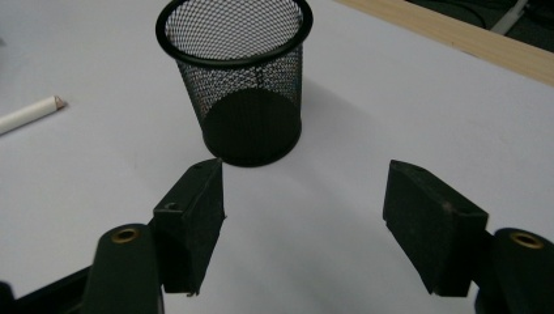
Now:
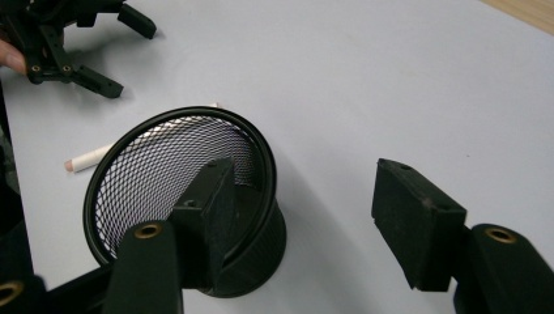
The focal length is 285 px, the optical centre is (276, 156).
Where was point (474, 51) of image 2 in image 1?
hidden
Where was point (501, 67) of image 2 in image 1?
[325, 36]
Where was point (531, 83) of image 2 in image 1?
[347, 45]
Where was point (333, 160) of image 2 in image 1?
[177, 129]
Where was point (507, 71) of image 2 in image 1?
[330, 38]
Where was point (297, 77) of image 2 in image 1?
[146, 65]
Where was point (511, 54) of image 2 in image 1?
[333, 26]
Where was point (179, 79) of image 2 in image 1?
[18, 80]
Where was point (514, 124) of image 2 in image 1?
[335, 77]
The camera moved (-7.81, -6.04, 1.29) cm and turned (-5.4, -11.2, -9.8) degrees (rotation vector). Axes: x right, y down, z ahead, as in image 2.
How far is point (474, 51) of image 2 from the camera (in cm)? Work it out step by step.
Same point in image 1: hidden, so can't triangulate
Estimated depth ≈ 28.5 cm
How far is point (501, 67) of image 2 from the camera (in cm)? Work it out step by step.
Same point in image 1: (325, 36)
Lens distortion: small
Corrected for the turn = (325, 36) rotated by (5.4, 11.2, 9.8) degrees = (414, 10)
Parallax in x = 414 − 501 = -87 px
Pixels from centre = 414 − 276 = 138 px
Depth = (focal length × move right − pixels from centre × move ahead) ÷ parallax = (285 × (-7.81) − 138 × 1.29) ÷ (-87) = (-2225.85 − 178.02) ÷ (-87) = -2403.87 ÷ (-87) = 27.6 cm
